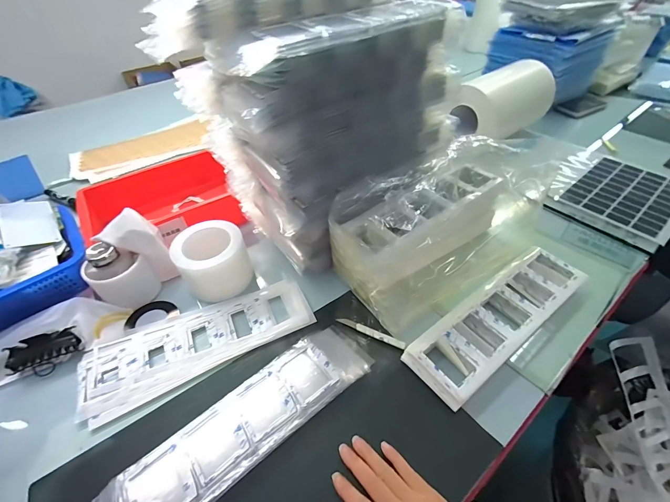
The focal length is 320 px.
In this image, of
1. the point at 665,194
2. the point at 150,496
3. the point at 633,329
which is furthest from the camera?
the point at 633,329

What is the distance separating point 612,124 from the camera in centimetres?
114.2

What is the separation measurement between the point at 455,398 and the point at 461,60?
1.677 metres

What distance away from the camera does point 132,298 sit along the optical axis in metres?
0.515

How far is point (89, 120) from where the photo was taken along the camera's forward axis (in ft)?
4.593

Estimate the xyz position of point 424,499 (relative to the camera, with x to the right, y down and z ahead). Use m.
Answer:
(0.090, 0.251, 0.319)

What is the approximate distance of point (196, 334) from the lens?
0.486 meters

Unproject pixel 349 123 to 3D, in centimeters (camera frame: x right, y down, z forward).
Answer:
(2.0, -17.6, 43.4)

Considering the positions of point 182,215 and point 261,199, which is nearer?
point 261,199

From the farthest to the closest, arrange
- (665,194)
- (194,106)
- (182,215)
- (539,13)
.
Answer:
(539,13)
(665,194)
(182,215)
(194,106)

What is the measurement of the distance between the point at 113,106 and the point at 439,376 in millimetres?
1765

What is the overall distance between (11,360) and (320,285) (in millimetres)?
447

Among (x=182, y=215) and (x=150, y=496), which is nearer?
(x=150, y=496)

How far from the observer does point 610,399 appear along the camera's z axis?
23.37 inches

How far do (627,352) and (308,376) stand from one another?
635mm

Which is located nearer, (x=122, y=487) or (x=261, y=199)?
(x=122, y=487)

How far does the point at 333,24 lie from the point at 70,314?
56.3 centimetres

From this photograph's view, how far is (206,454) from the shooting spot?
36.2 centimetres

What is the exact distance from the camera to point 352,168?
47.2cm

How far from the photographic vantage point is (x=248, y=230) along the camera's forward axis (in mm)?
603

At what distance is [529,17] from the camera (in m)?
0.906

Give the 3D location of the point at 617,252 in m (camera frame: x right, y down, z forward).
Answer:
(0.514, 0.003, 0.574)

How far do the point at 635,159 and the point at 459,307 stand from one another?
0.882 m
